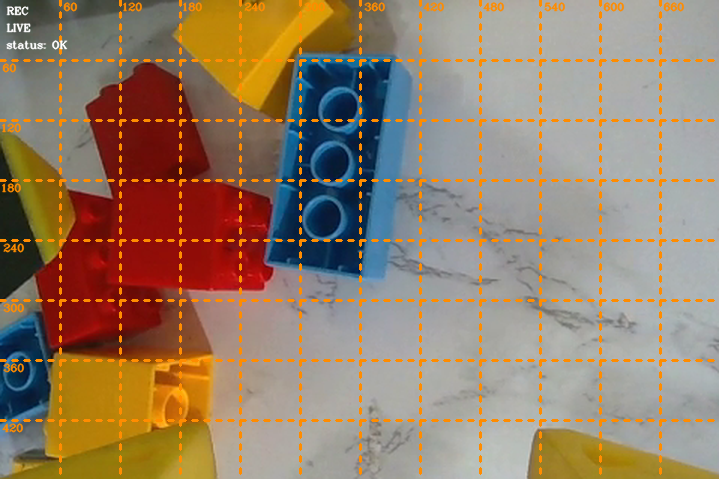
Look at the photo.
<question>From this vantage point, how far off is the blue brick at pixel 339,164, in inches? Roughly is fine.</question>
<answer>7 inches</answer>
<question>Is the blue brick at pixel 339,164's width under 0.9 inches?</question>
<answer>No</answer>
